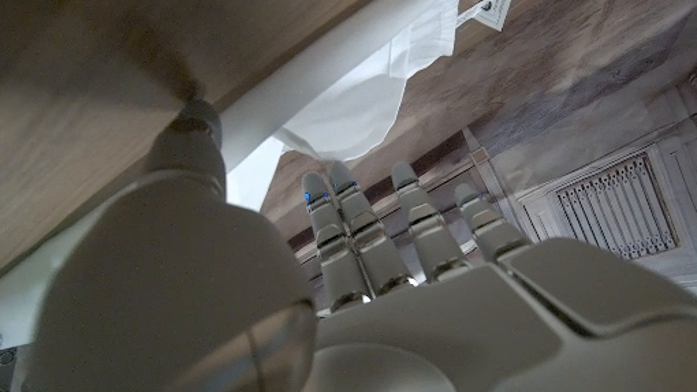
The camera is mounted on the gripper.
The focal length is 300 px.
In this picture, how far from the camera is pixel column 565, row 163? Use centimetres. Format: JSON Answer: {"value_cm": 55.8}
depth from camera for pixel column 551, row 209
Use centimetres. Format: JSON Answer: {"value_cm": 58.5}
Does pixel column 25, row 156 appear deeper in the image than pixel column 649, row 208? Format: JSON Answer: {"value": false}
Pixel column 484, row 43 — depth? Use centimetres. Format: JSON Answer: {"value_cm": 58.5}
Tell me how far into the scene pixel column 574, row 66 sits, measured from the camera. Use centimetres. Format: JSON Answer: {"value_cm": 54.0}
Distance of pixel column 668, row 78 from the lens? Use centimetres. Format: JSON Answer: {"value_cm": 50.4}
